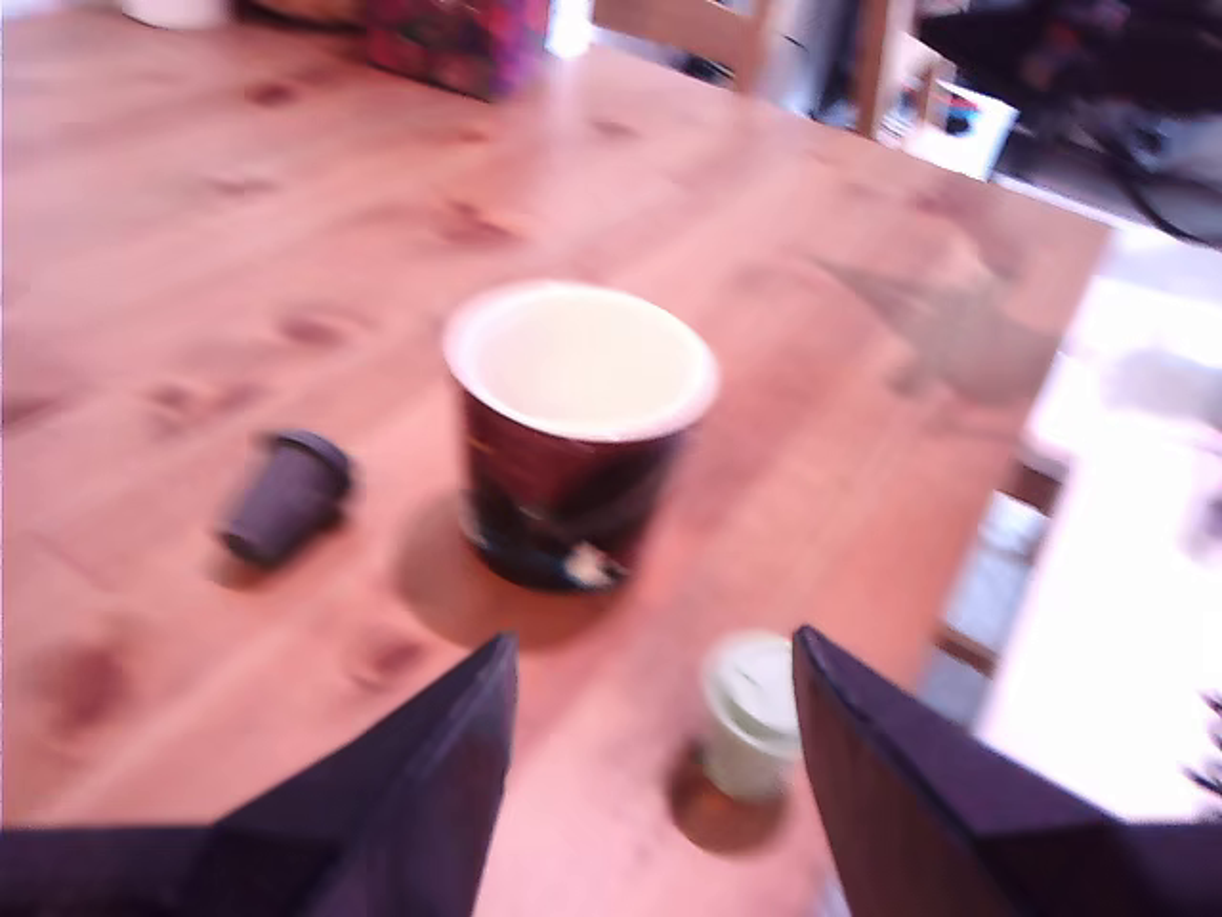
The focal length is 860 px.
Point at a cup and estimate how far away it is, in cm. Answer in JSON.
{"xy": [587, 383], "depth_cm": 31.7}
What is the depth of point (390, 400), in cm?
36.3
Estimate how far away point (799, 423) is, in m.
0.39
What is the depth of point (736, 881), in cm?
23.4
